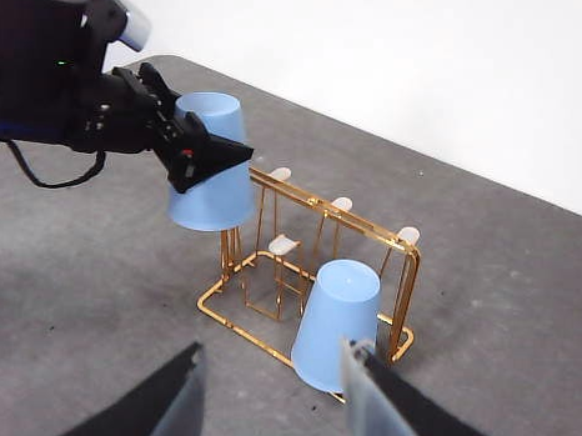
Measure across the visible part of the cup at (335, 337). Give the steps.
Actual size ≈ 12.8 cm
Endpoints: (318, 389), (361, 262)
Size in the image = √((361 - 318)² + (389 - 262)²) = 134 px
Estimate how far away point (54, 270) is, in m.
0.679
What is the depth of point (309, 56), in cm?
98.1
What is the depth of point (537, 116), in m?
0.805
